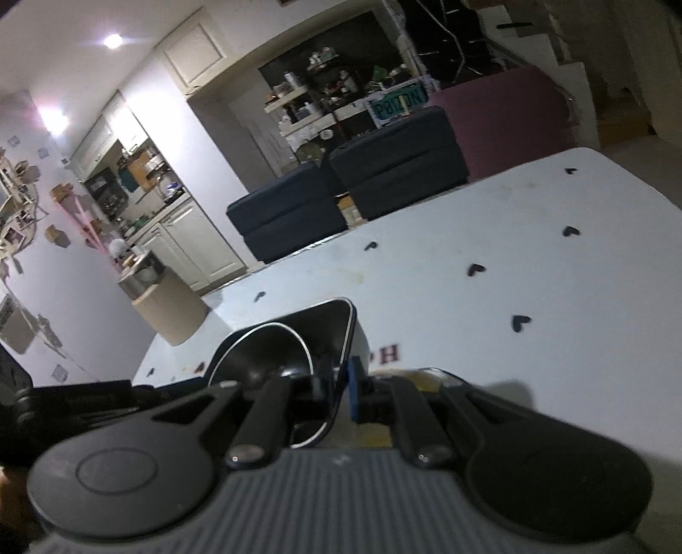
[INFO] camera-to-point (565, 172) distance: 44.8 centimeters
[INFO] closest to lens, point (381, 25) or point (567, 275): point (567, 275)
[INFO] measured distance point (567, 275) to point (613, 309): 7.9 centimeters
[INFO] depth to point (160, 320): 64.3 centimeters
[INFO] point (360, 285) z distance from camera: 51.1 centimeters
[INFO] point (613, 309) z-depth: 25.0 centimeters
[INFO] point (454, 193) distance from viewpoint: 57.8 centimeters
